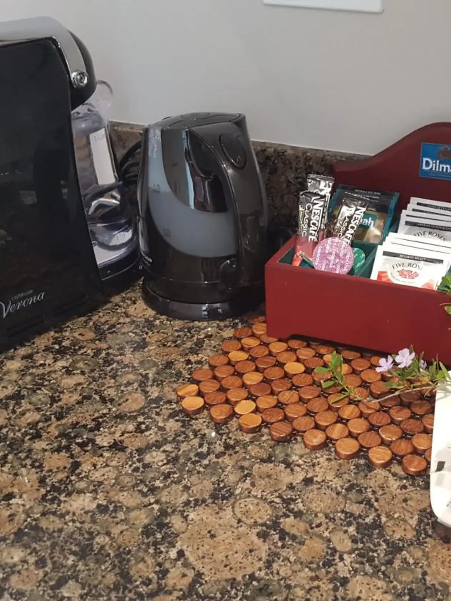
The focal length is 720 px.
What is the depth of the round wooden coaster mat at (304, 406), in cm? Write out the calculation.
Endpoints: (178, 388), (428, 467)
Actual span ≈ 27.2 cm
Span in the image = sqrt((428 - 178)^2 + (467 - 388)^2) = 262 px
Depth = focal length * actual span / span in the image = 720 * 27.2 / 262 = 74.7 cm
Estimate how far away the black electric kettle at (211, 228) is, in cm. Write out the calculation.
Endpoints: (197, 112), (207, 319)
Actual span ≈ 24.5 cm
Span in the image = sqrt((207 - 197)^2 + (319 - 112)^2) = 207 px
Depth = focal length * actual span / span in the image = 720 * 24.5 / 207 = 85.2 cm
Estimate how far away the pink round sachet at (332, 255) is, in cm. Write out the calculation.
Endpoints: (312, 256), (354, 257)
Actual span ≈ 4.8 cm
Span in the image = sqrt((354 - 312)^2 + (257 - 256)^2) = 42 px
Depth = focal length * actual span / span in the image = 720 * 4.8 / 42 = 82.3 cm
